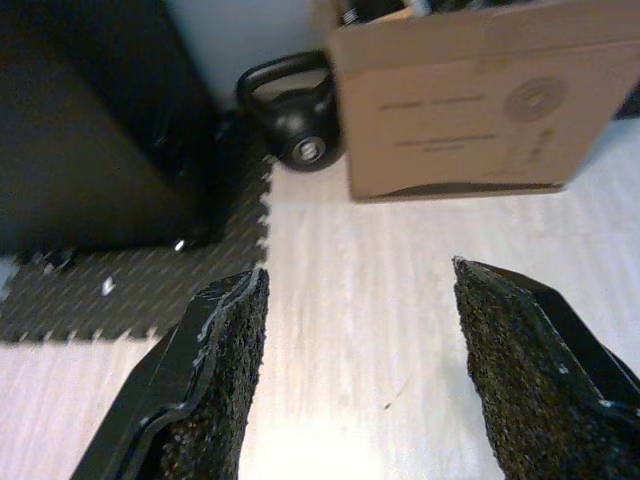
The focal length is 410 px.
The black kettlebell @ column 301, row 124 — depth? ~83.5 cm
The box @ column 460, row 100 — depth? ~60.4 cm
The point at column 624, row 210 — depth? ~76.4 cm
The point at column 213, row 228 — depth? ~86.1 cm
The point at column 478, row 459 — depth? ~60.7 cm
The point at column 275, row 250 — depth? ~82.7 cm
